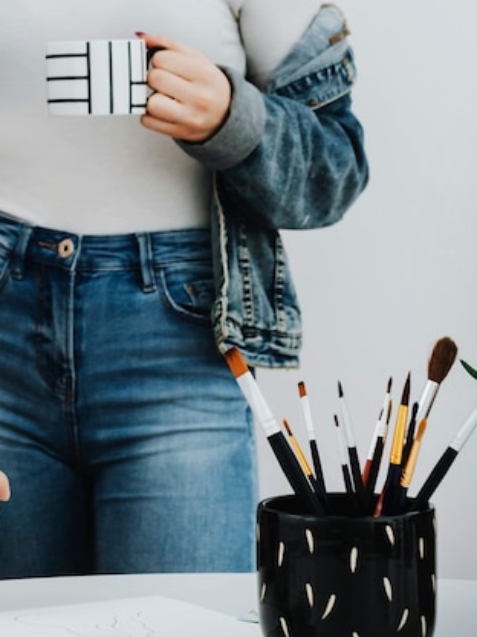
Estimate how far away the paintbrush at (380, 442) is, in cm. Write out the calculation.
Edges: (392, 377), (366, 493)
Actual span across the view ≈ 10.3 cm
Span in pixels = √((392 - 366)² + (493 - 377)²) = 119 px
Focal length ≈ 2250 px
Depth = focal length × actual span / span in pixels = 2250 × 10.3 / 119 = 194.7 cm
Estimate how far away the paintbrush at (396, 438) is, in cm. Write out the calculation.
Edges: (410, 374), (378, 516)
Actual span across the view ≈ 12.5 cm
Span in pixels = √((410 - 378)² + (516 - 374)²) = 146 px
Depth = focal length × actual span / span in pixels = 2250 × 12.5 / 146 = 192.6 cm
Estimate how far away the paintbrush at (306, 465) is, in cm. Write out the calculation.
Edges: (282, 419), (325, 505)
Actual span across the view ≈ 8.5 cm
Span in pixels = √((325 - 282)² + (505 - 419)²) = 96 px
Depth = focal length × actual span / span in pixels = 2250 × 8.5 / 96 = 199.2 cm
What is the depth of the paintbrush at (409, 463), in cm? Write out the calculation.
Edges: (422, 419), (395, 515)
Actual span across the view ≈ 8.6 cm
Span in pixels = √((422 - 395)² + (515 - 419)²) = 100 px
Depth = focal length × actual span / span in pixels = 2250 × 8.6 / 100 = 193.5 cm
